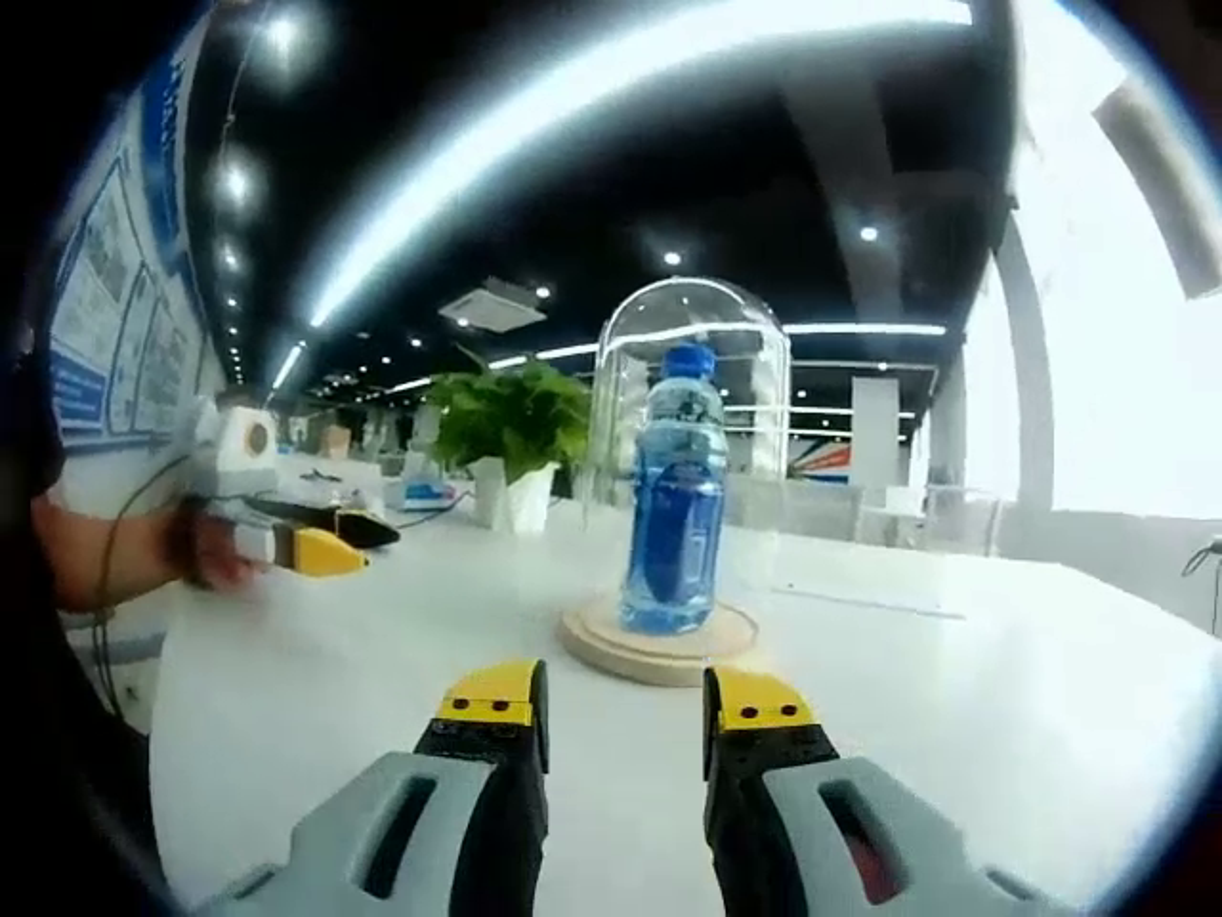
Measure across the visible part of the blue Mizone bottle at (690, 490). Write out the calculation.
Actual size ~ 6.1 cm
Endpoints: (637, 485), (722, 494)
Size in the image = sqrt((722 - 637)**2 + (494 - 485)**2) = 85 px
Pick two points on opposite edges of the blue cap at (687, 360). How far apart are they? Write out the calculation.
Actual size ~ 3.7 cm
Endpoints: (665, 360), (715, 360)
Size in the image = 715 - 665 = 50 px
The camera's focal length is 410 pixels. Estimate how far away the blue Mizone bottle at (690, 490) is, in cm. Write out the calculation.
Depth = focal length * actual size / size in the image = 410 * 6.1 / 85 = 29.4 cm
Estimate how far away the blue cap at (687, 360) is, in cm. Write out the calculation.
Depth = focal length * actual size / size in the image = 410 * 3.7 / 50 = 30.3 cm
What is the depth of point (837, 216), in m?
2.201
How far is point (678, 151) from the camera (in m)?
1.937
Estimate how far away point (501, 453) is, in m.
0.641
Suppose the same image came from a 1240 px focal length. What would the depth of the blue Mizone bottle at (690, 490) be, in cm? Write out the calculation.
Depth = focal length * actual size / size in the image = 1240 * 6.1 / 85 = 89.0 cm
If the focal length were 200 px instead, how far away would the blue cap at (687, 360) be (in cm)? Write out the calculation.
Depth = focal length * actual size / size in the image = 200 * 3.7 / 50 = 14.8 cm
